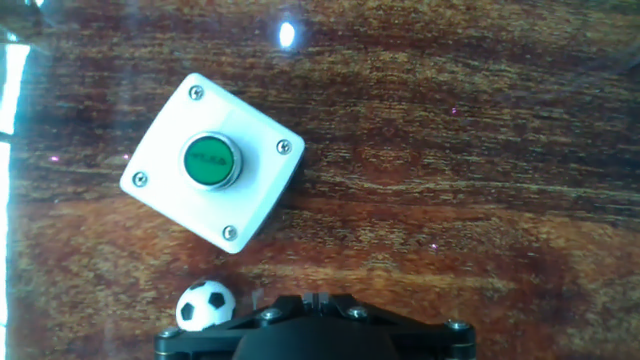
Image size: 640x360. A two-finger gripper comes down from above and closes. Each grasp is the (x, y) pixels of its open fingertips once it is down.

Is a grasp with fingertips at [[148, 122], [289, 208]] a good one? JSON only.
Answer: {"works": true}

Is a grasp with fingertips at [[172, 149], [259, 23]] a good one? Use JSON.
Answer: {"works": false, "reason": "finger_hits_object"}

